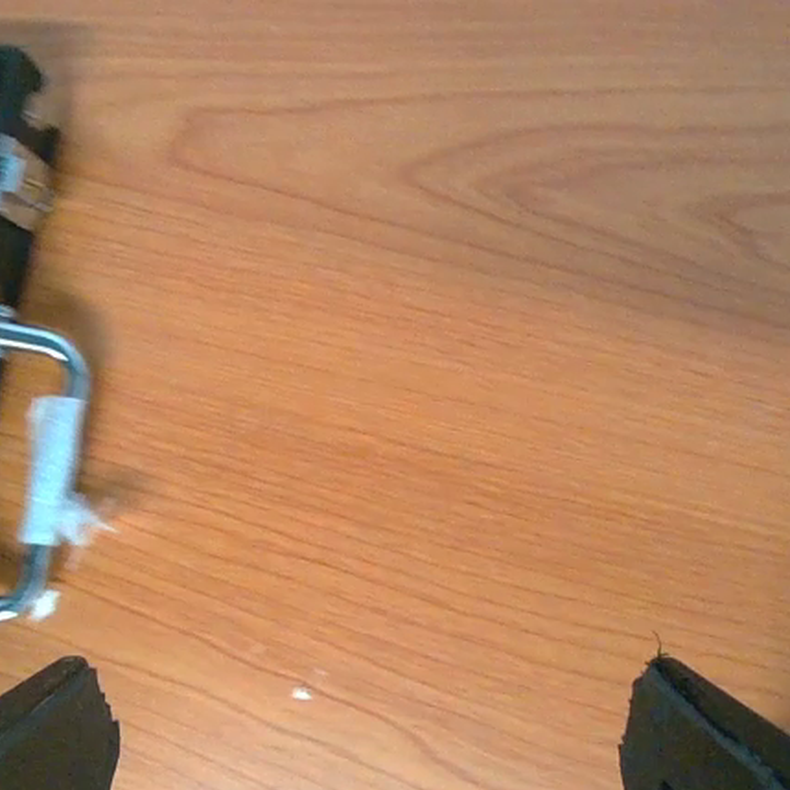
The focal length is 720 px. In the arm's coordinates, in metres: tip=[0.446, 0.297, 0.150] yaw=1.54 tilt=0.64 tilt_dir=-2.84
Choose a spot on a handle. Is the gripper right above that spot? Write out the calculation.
Handle: pixel (54, 470)
Spot straight below the gripper: (467, 615)
Gap right in the picture ≈ -0.139 m
Gap up in the picture ≈ 0.046 m
Picture right, in the arm's axes = (cos(yaw), sin(yaw)) = (cos(1.54), sin(1.54)) = (0.031, 1.000)
Picture up, in the arm's axes = (-sin(yaw), cos(yaw)) = (-1.000, 0.031)
Move = gap right · picture right + gap up · picture up = -0.139 · (0.031, 1.000) + 0.046 · (-1.000, 0.031) = (-0.050, -0.138) m
Target = tip + move = (0.446, 0.297) + (-0.050, -0.138) = (0.396, 0.159) m
Length of the move = √((-0.050)² + (-0.138)²) = 0.147 m
Lined up (within 0.02 m)? 0.147 ≥ 0.02, so no
